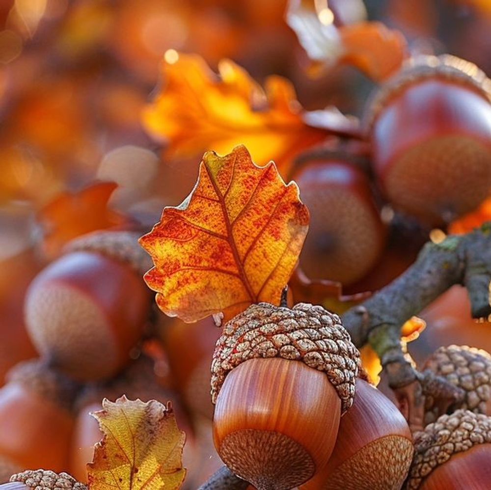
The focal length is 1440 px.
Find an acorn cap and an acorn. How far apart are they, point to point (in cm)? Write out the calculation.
Acorn cap: at (289, 344), depth ≈ 18.2 cm
Acorn: at (91, 305), depth ≈ 24.8 cm
Difference in the image plane ≈ 3.2 cm
Depth difference = 24.8 − 18.2 = 6.6 cm
Total distance = √(difference in the image plane² + depth difference²) = √(3.2² + 6.6²) = 7.3 cm
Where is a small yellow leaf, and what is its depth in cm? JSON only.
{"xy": [227, 240], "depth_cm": 19.1}
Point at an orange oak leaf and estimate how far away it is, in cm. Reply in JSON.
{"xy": [227, 113], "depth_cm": 27.3}
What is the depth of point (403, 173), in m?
0.24
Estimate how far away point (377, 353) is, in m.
0.21
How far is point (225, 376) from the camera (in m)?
0.18
